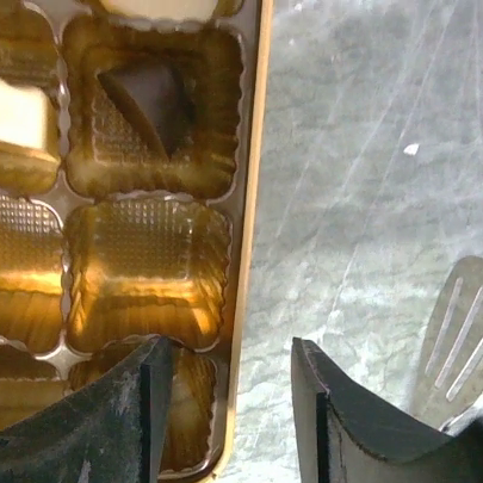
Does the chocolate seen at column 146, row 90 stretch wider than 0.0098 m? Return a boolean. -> True
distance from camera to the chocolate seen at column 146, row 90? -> 0.137 m or so.
